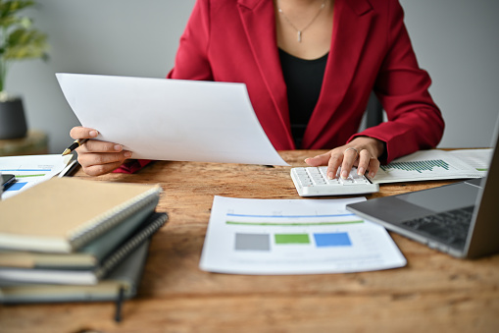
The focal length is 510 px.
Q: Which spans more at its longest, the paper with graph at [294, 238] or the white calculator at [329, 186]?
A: the paper with graph
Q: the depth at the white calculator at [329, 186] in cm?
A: 90.2 cm
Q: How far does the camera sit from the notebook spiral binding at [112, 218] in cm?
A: 65.1 cm
